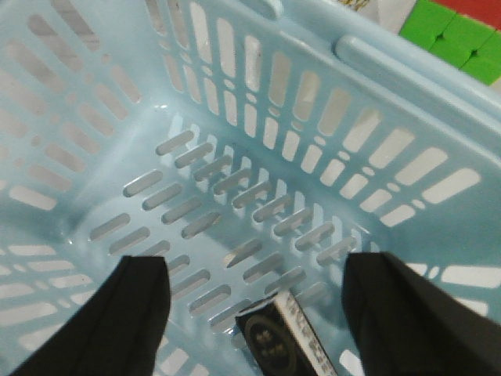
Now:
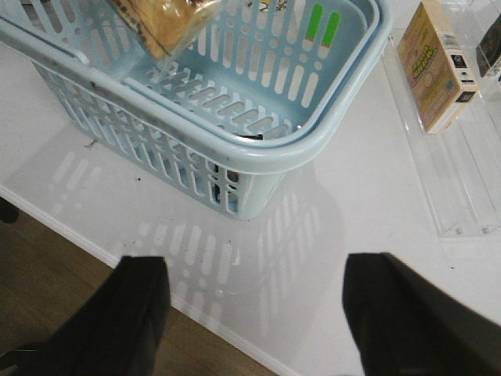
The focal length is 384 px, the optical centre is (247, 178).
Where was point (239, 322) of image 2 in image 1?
out of view
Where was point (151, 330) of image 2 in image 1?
on the gripper
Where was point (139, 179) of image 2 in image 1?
hidden
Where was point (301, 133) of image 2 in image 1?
out of view
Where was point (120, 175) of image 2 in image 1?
hidden
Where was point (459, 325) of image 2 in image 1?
on the gripper
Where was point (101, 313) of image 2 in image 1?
on the gripper
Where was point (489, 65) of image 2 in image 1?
out of view
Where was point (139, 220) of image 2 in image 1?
out of view
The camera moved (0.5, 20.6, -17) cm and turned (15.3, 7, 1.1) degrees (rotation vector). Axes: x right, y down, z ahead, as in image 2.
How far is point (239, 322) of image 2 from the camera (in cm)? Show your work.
Match in image 1: out of view, so can't triangulate
Depth ≈ 37.3 cm
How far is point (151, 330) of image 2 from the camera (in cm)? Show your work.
Match in image 1: it moves with the camera, so can't triangulate
Depth ≈ 9.2 cm
